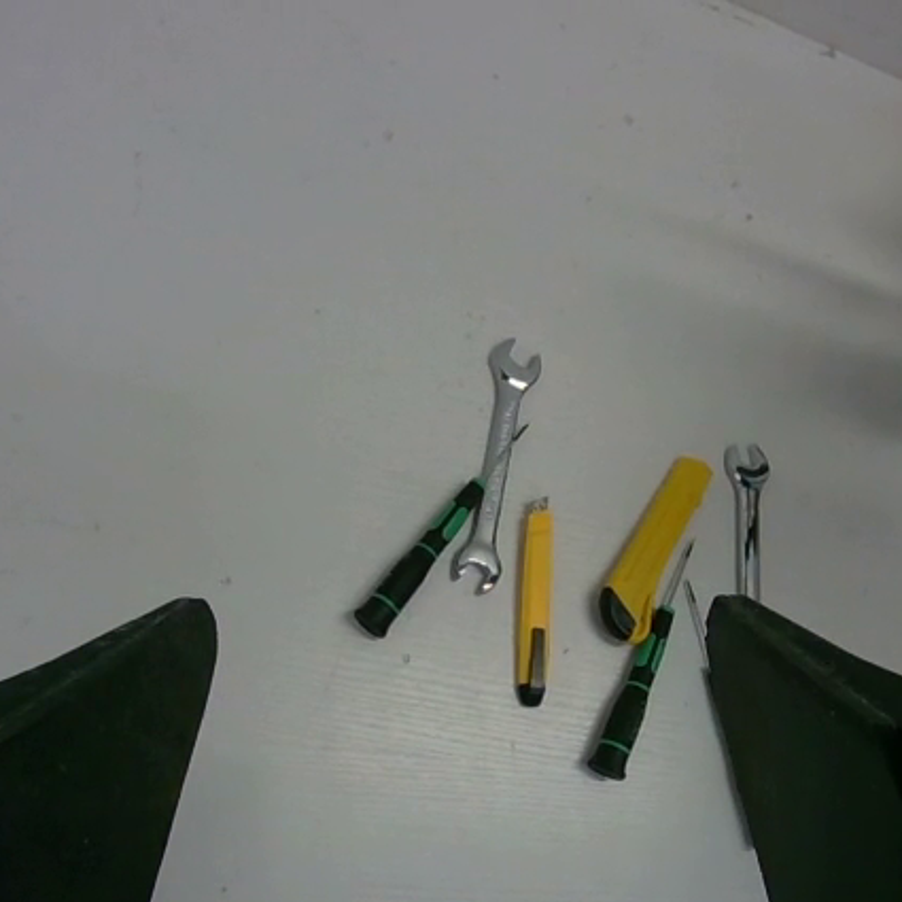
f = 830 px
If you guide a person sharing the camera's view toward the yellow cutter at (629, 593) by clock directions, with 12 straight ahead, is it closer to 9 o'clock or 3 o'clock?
3 o'clock
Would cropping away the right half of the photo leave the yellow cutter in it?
No
